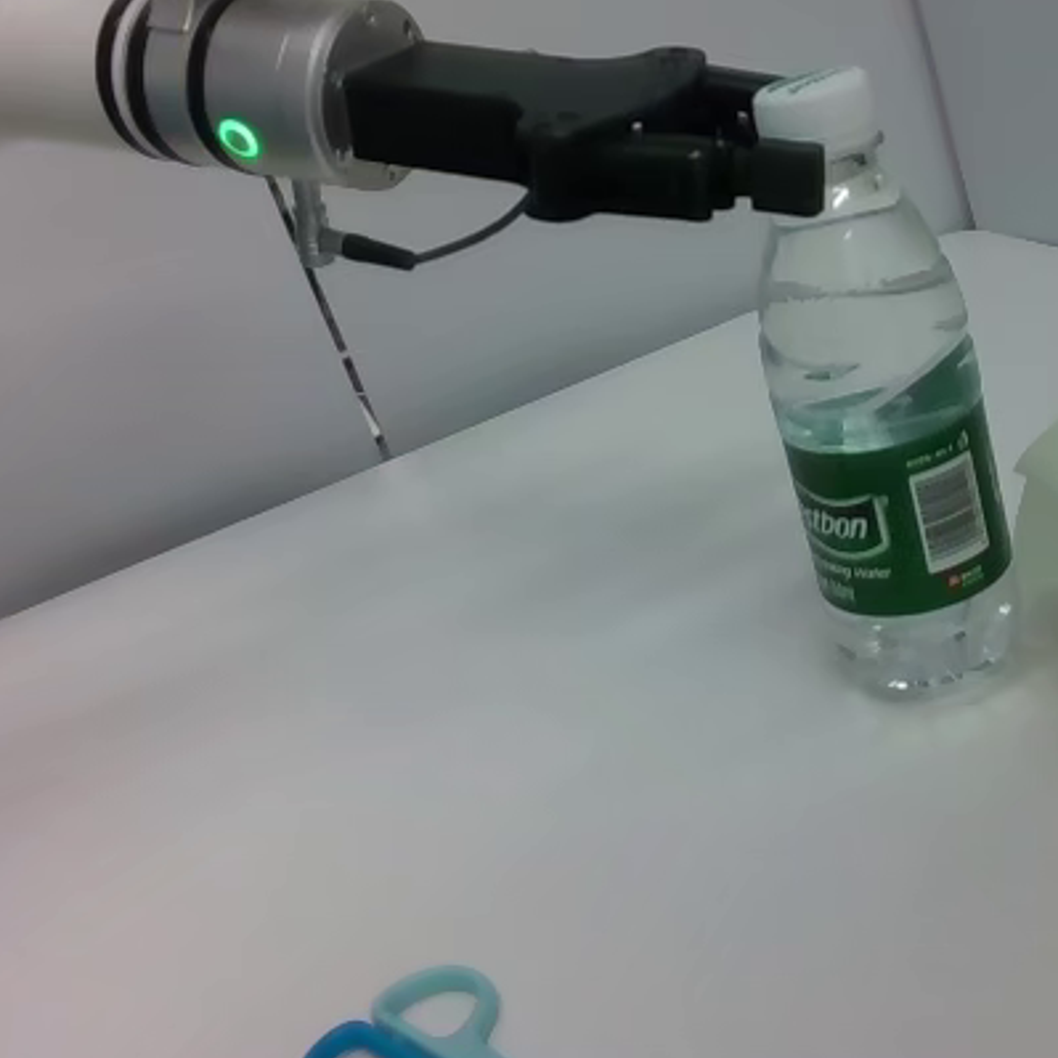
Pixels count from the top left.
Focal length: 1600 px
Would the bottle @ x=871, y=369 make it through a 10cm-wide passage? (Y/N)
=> Y
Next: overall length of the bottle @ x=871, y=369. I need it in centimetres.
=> 18.2
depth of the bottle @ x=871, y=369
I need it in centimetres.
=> 43.9
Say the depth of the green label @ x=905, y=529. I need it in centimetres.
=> 45.1
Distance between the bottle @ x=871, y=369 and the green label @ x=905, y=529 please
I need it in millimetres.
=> 47
